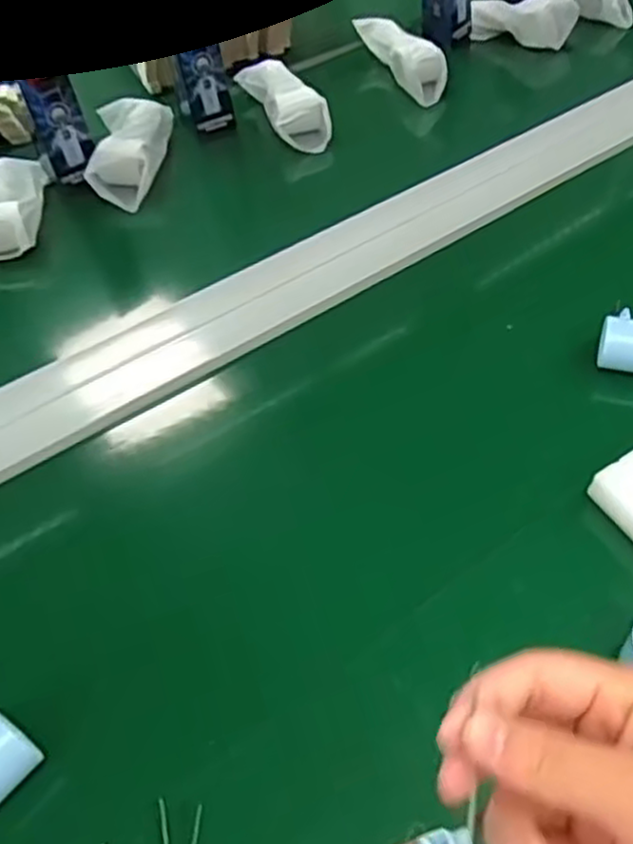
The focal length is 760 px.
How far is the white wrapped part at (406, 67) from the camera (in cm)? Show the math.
Edge pixels: (354, 19), (438, 102)
Actual size: about 18.0 cm
Size in pixels = sqrt((438 - 354)^2 + (102 - 19)^2) = 118 px
Distance = focal length * actual size / size in pixels = 760 * 18.0 / 118 = 115.9 cm
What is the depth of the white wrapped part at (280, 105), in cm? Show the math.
Edge pixels: (244, 68), (326, 149)
Actual size: about 16.5 cm
Size in pixels = sqrt((326 - 244)^2 + (149 - 68)^2) = 115 px
Distance = focal length * actual size / size in pixels = 760 * 16.5 / 115 = 109.0 cm
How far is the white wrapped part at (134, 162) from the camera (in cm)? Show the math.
Edge pixels: (146, 99), (123, 211)
Actual size: about 15.2 cm
Size in pixels = sqrt((146 - 123)^2 + (211 - 99)^2) = 114 px
Distance = focal length * actual size / size in pixels = 760 * 15.2 / 114 = 101.3 cm
